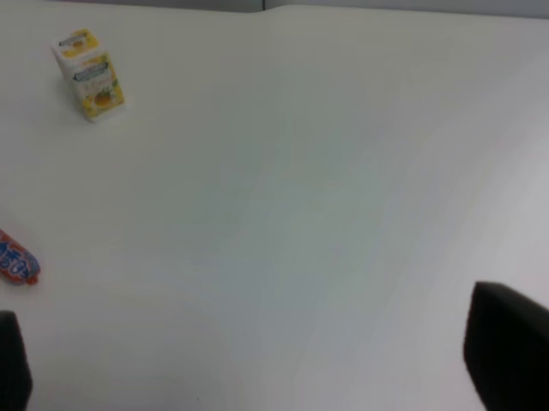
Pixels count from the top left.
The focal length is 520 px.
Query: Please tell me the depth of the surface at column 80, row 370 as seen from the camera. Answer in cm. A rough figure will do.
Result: Maybe 37 cm.
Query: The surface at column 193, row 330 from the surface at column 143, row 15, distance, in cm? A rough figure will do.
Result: ~41 cm
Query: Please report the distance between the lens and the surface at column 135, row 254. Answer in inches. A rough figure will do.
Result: About 17 in.
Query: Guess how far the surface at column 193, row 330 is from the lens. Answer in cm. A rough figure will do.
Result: It's 39 cm away.
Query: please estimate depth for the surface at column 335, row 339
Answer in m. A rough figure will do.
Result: It's 0.39 m away.
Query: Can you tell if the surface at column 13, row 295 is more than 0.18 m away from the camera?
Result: Yes.
